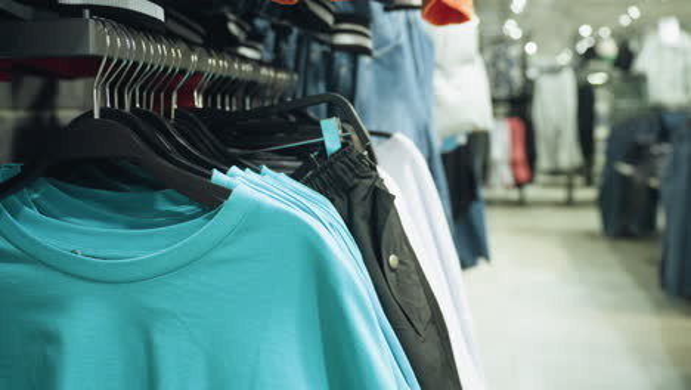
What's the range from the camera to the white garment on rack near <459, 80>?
Approximately 14 ft
